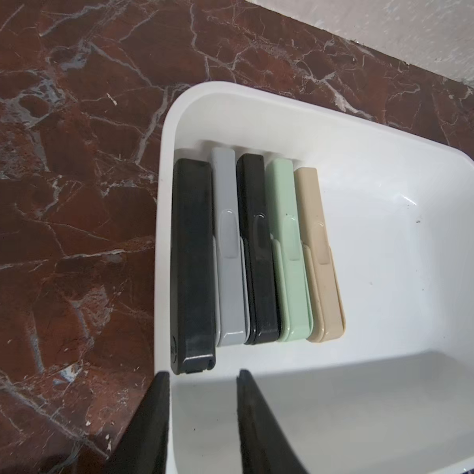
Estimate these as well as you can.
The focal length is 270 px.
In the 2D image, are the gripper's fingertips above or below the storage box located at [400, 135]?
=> below
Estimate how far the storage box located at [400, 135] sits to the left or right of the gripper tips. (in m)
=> right by 0.176
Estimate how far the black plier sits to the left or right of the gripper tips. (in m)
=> left by 0.007
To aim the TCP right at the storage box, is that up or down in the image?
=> up
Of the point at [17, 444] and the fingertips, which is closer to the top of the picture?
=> the fingertips
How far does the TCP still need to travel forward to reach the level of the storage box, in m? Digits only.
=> 0.185
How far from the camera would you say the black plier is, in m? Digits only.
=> 0.183
